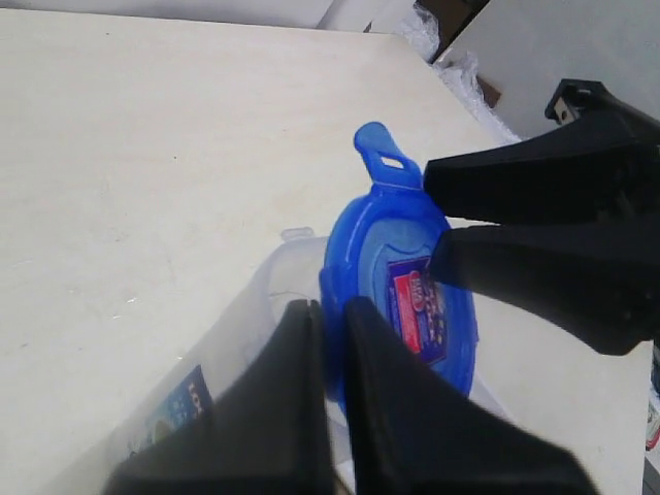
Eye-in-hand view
For the spot at 455,205 and the spot at 157,266, whose distance to the camera is larger? Answer: the spot at 157,266
For the spot at 261,270 and the spot at 353,15, whose distance to the camera is larger? Answer: the spot at 353,15
For the spot at 626,21 and the spot at 89,86, whose distance to the camera is larger? Answer: the spot at 626,21
How distant is the spot at 89,86 from the spot at 626,21 (centimeters)? Answer: around 234.3 cm
How distant is the spot at 157,266 from the spot at 455,205 (centimeters)? Answer: around 22.7 cm
